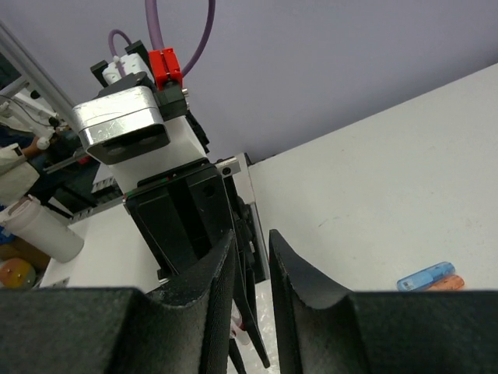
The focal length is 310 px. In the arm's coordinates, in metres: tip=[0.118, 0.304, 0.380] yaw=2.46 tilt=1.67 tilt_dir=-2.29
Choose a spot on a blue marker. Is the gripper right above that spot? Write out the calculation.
Blue marker: at (424, 278)
Going straight down, the gripper lands: below the picture
Offset right in the picture ~ 0.129 m
Offset up in the picture ~ 0.137 m
Picture right, in the arm's axes = (cos(yaw), sin(yaw)) = (cos(2.46), sin(2.46)) = (-0.777, 0.630)
Picture up, in the arm's axes = (-sin(yaw), cos(yaw)) = (-0.630, -0.777)
Move = offset right * picture right + offset up * picture up = 0.129 * (-0.777, 0.630) + 0.137 * (-0.630, -0.777) = (-0.187, -0.025) m
Target = tip + move = (0.118, 0.304) + (-0.187, -0.025) = (-0.069, 0.279) m
Distance to move = sqrt((-0.187)**2 + (-0.025)**2) = 0.189 m
Lined up (within 0.02 m)? 0.189 >= 0.02, so no
